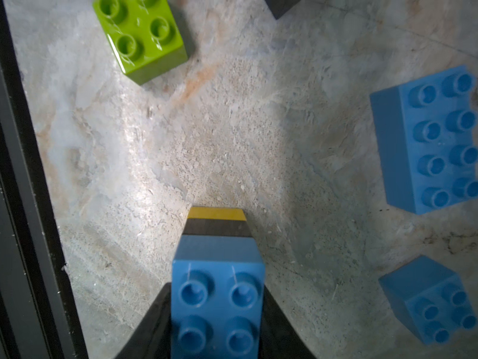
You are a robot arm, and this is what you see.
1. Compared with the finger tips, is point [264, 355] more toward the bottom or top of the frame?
Bottom.
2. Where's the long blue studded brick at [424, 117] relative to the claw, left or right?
Right.
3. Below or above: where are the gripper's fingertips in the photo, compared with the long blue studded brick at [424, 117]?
Below.
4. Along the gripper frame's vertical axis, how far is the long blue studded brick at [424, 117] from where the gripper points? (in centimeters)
Up by 6.9 cm.
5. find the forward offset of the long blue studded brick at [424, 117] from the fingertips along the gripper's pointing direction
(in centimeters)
3.5 cm.
